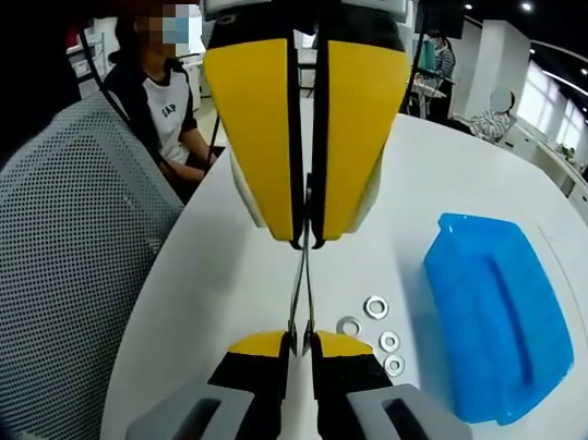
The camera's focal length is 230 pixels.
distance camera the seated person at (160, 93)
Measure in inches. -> 20.7in
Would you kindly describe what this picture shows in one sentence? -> A gripper with yellow and black fingers holds thin metal tweezers over a white table with several metal washers and a blue plastic container, with people in the background of the room.
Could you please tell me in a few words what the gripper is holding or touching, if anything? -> A pair of thin metal tweezers
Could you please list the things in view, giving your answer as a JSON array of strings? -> ["robot gripper", "tweezers", "metal washers", "blue plastic container", "white table", "grey mesh chair", "people"]
